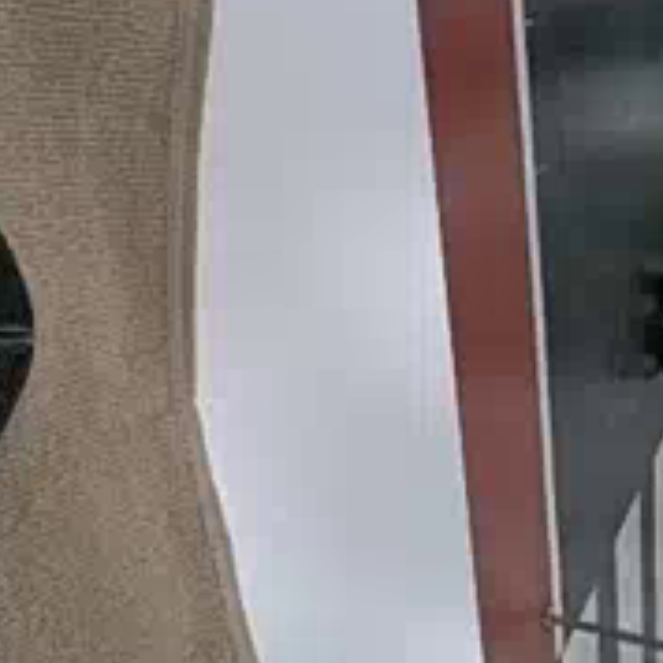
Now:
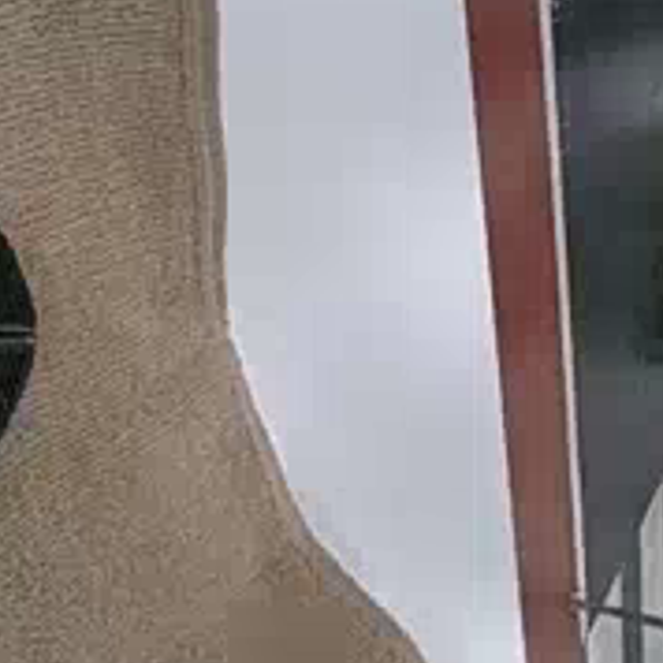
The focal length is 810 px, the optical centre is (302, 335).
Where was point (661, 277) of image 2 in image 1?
[636, 293]
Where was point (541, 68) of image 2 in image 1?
[516, 86]
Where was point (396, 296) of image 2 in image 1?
[347, 305]
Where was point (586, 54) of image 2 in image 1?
[559, 72]
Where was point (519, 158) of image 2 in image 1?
[494, 175]
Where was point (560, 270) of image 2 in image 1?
[534, 285]
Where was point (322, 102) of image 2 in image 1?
[268, 111]
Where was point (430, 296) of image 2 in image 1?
[382, 306]
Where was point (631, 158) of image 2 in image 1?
[604, 176]
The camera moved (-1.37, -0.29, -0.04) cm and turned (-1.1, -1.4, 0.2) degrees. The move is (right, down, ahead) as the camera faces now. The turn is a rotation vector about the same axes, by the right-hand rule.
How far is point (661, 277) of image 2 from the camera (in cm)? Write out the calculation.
Match in image 1: (636, 293)
Lens distortion: small
Without the rotation = (636, 293) rotated by (1.1, 1.4, -0.2) degrees = (660, 276)
Shift in x = 660 - 661 = -1 px, too small to triangulate
Estimated depth ≈ 440.3 cm
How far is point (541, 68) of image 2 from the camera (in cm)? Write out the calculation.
Match in image 1: (516, 86)
Lens distortion: small
Without the rotation = (516, 86) rotated by (1.1, 1.4, -0.2) degrees = (538, 66)
Shift in x = 538 - 541 = -3 px, too small to triangulate
Estimated depth ≈ 275.3 cm
